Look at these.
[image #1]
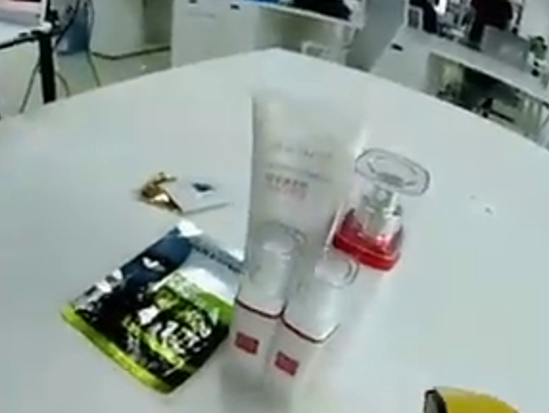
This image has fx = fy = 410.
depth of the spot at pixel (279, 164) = 8.6 inches
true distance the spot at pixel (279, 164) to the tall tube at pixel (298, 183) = 0.6 inches
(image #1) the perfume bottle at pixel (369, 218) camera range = 8.2 inches
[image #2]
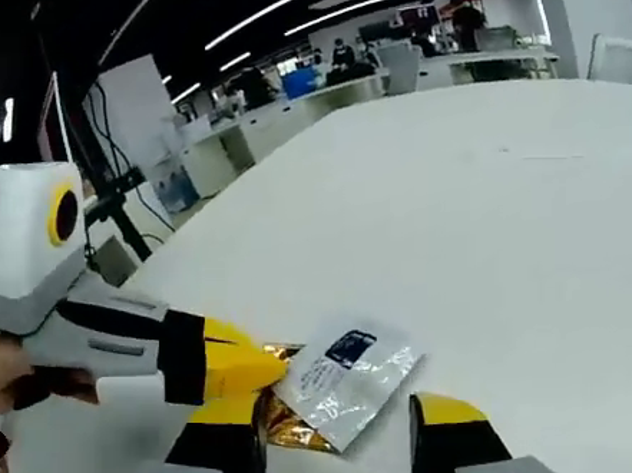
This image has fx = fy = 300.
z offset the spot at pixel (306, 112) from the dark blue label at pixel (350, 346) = 84.4 inches
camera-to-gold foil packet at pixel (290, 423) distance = 5.0 inches
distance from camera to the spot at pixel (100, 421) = 6.6 inches
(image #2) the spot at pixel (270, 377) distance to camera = 5.5 inches
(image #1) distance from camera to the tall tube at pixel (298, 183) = 8.6 inches
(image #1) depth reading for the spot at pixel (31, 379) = 8.9 inches
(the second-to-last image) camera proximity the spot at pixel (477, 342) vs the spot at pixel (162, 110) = The spot at pixel (477, 342)
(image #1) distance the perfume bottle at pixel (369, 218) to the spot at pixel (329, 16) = 100.6 inches
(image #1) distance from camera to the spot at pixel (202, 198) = 17.6 inches
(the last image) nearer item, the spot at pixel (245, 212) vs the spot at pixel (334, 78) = The spot at pixel (245, 212)
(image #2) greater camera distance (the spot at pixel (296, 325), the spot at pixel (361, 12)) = The spot at pixel (361, 12)
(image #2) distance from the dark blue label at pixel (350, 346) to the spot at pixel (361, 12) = 239.6 inches
